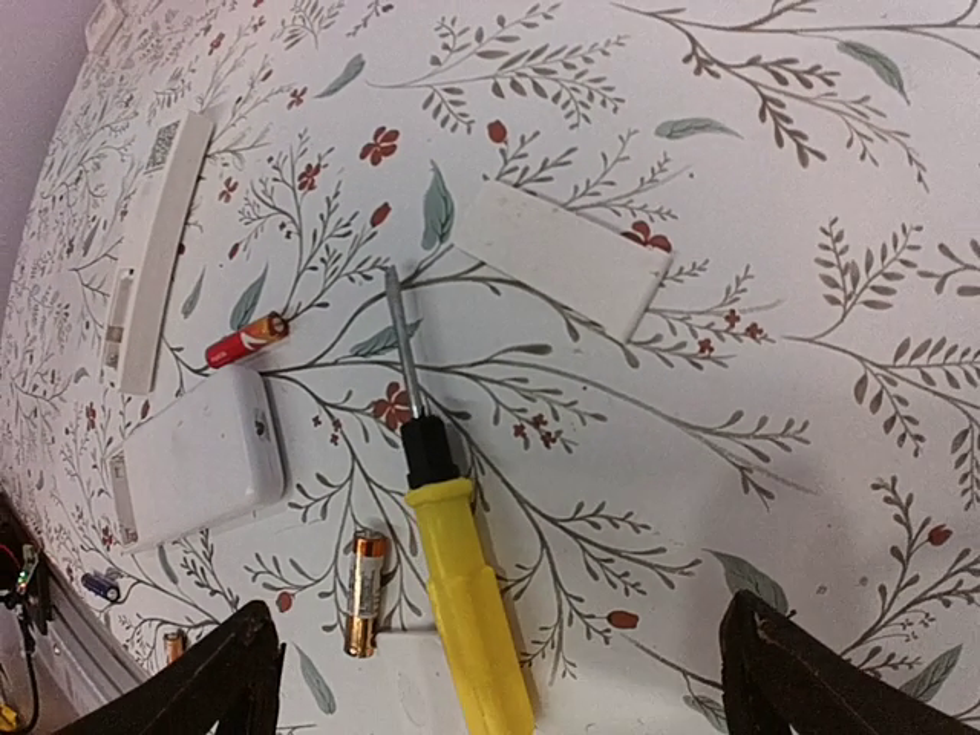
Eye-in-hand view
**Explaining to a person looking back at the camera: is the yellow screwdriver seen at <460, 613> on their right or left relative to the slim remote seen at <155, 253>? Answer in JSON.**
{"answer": "left"}

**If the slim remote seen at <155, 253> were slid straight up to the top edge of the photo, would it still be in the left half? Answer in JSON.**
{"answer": "yes"}

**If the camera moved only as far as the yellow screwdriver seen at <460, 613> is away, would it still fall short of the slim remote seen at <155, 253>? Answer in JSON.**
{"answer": "yes"}

